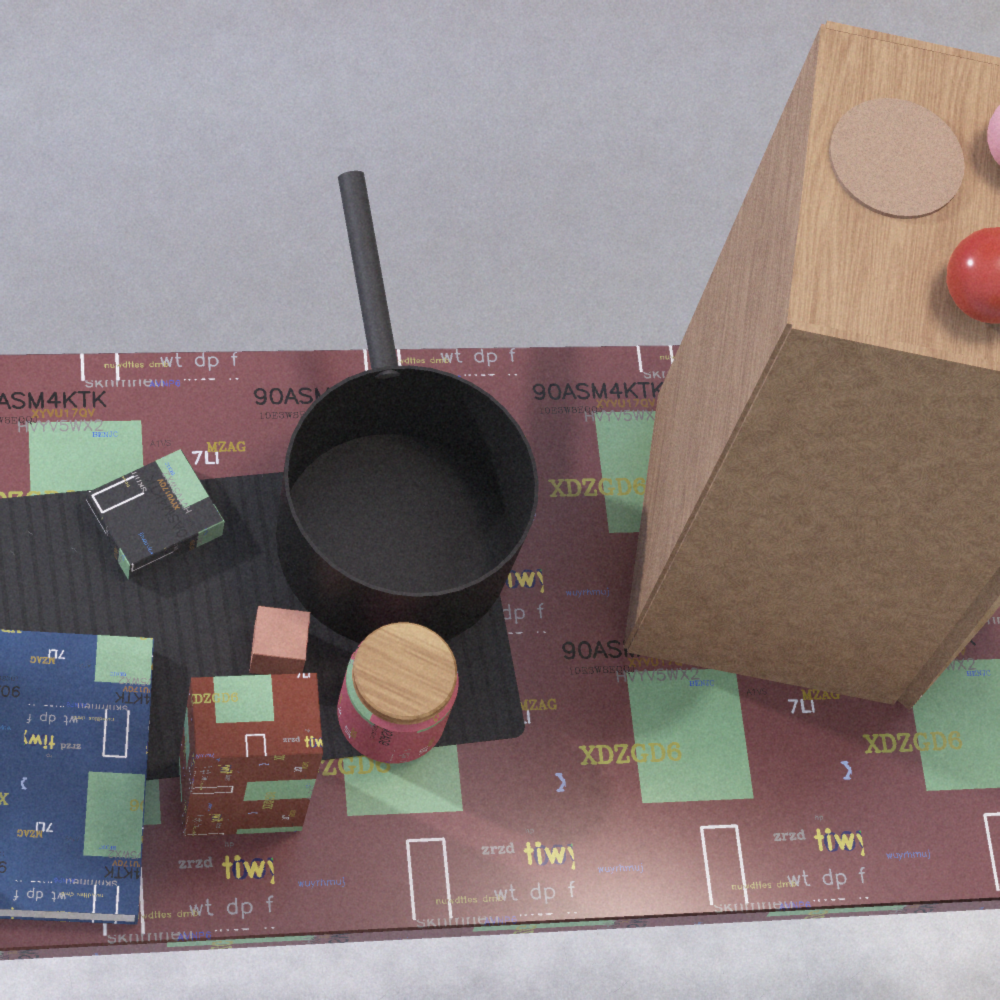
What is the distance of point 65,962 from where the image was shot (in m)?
2.948

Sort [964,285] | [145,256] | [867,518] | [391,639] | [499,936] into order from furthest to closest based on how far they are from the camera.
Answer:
[499,936] → [145,256] → [391,639] → [867,518] → [964,285]

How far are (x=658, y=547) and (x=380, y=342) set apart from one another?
0.903 feet

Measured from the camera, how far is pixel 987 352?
1824 millimetres

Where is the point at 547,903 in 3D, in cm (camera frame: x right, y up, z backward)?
(3.7, -31.3, -219.8)

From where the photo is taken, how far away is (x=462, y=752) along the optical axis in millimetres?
2241

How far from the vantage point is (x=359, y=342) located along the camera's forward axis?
115.77 inches

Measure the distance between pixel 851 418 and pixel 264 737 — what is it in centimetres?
48.2

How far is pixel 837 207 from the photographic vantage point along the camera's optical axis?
185.4 cm

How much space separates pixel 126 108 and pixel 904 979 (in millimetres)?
1297

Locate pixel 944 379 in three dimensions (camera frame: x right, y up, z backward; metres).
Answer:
(0.289, 0.078, -1.838)

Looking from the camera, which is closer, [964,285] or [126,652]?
[964,285]

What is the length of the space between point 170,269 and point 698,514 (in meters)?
0.877

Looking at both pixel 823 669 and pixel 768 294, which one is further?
pixel 823 669

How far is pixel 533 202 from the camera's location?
2716 mm

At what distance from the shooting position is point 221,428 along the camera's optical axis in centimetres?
233.0

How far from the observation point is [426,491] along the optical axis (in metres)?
2.328

